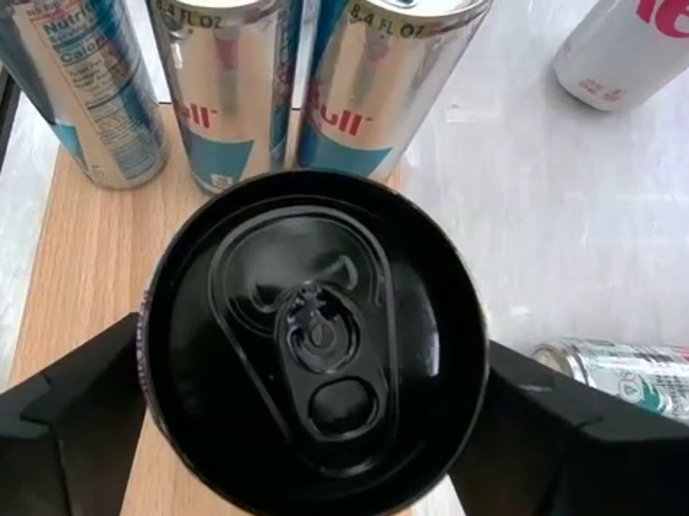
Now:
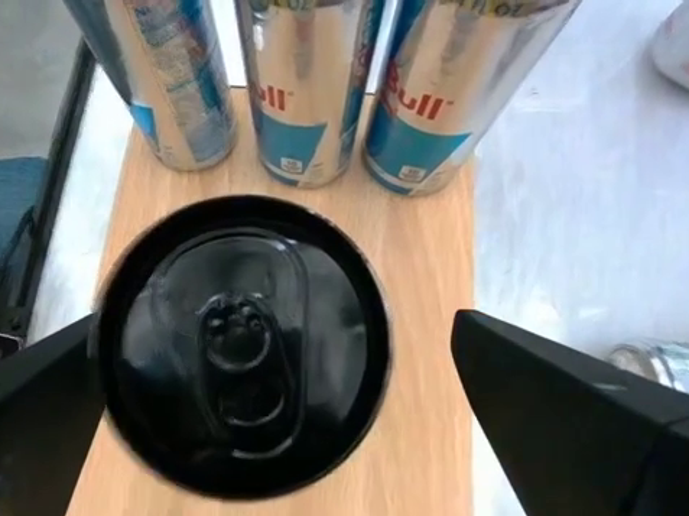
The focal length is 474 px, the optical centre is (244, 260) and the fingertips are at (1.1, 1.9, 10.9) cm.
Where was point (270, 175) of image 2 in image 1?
[202, 191]
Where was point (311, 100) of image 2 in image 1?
[236, 117]
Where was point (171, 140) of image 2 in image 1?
[98, 159]
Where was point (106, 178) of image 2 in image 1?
[34, 198]
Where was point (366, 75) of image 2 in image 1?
[290, 92]
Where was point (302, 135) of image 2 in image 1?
[230, 152]
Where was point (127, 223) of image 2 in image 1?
[56, 244]
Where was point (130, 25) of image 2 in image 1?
[41, 42]
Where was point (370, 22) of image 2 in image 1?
[286, 40]
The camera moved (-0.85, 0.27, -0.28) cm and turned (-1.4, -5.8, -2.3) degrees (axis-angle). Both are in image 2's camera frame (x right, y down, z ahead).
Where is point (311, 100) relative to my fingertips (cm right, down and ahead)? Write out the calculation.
Same point in image 1: (236, 117)
Lens distortion: small
Corrected for the turn = (236, 117) rotated by (1.4, 5.8, 2.3) degrees = (290, 104)
Disparity in x = 290 − 311 = -21 px
Pixels from centre = 290 − 244 = 46 px
Depth = (focal length × move right − pixels from centre × move ahead) / disparity = (474 × (-0.85) − 46 × (-0.28)) / (-21) = (-402.9 − (-12.88)) / (-21) = -390.02 / (-21) = 18.6 cm
Right of the camera = (x − centre x) × depth / focal length = (311 − 244) × 18.6 / 474 = 2.6 cm
Down from the camera = (y − centre y) × depth / focal length = (100 − 260) × 18.6 / 474 = -6.3 cm
Offset = (right, down, depth) − fingertips = (2.6, -6.3, 18.6) − (1.1, 1.9, 10.9) = (1.5, -8.2, 7.7) cm
Between the fingers? no
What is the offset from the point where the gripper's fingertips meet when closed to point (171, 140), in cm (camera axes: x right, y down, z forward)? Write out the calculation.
Same point in image 1: (98, 159)
Lens distortion: small
Corrected for the turn = (98, 159) rotated by (1.4, 5.8, 2.3) degrees = (153, 145)
Disparity in x = 153 − 171 = -18 px
Pixels from centre = 153 − 244 = -91 px
Depth = (focal length × move right − pixels from centre × move ahead) / disparity = (474 × (-0.85) − (-91) × (-0.28)) / (-18) = (-402.9 − 25.48) / (-18) = -428.38 / (-18) = 23.8 cm
Right of the camera = (x − centre x) × depth / focal length = (171 − 244) × 23.8 / 474 = -3.7 cm
Down from the camera = (y − centre y) × depth / focal length = (140 − 260) × 23.8 / 474 = -6.0 cm
Offset = (right, down, depth) − fingertips = (-3.7, -6.0, 23.8) − (1.1, 1.9, 10.9) = (-4.8, -7.9, 12.9) cm
Between the fingers? no
